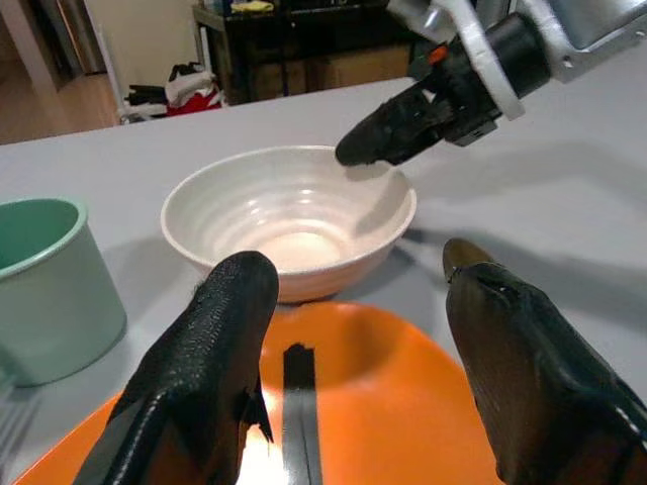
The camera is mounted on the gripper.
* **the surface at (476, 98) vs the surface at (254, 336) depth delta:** 16.0 centimetres.
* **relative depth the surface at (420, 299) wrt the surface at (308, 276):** 4.4 centimetres.
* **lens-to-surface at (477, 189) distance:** 39.5 centimetres.
